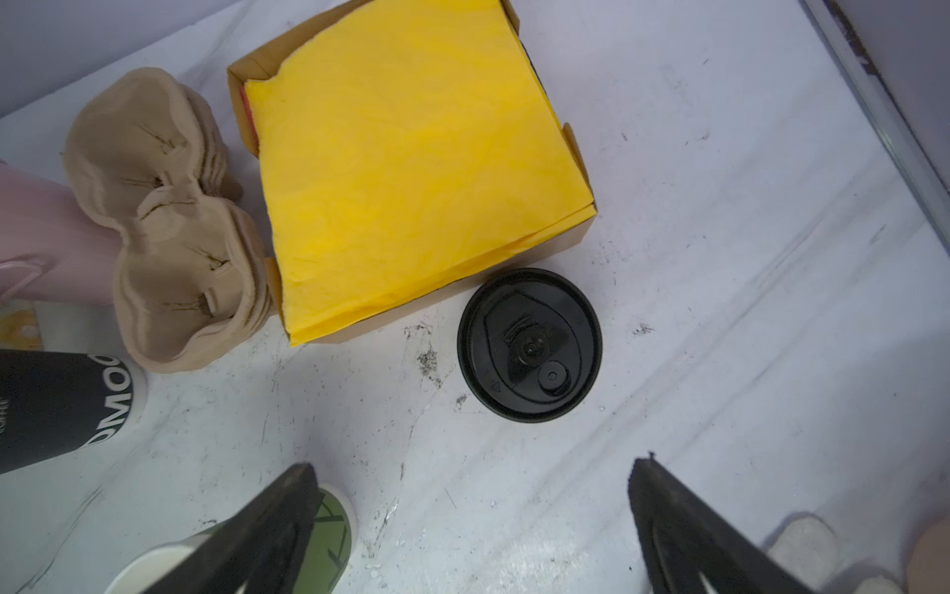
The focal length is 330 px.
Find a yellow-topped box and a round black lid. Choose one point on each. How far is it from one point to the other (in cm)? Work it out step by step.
Yellow-topped box: at (423, 176), depth ~ 22.0 cm
Round black lid: at (529, 328), depth ~ 19.4 cm
Gap in the image plane ~ 11.2 cm
Depth gap = 22.0 - 19.4 = 2.6 cm
Total distance = sqrt(gap in the image plane**2 + depth gap**2) = sqrt(11.2**2 + 2.6**2) = 11.5 cm
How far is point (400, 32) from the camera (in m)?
0.236
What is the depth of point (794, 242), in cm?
22.9
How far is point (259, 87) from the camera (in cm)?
25.7
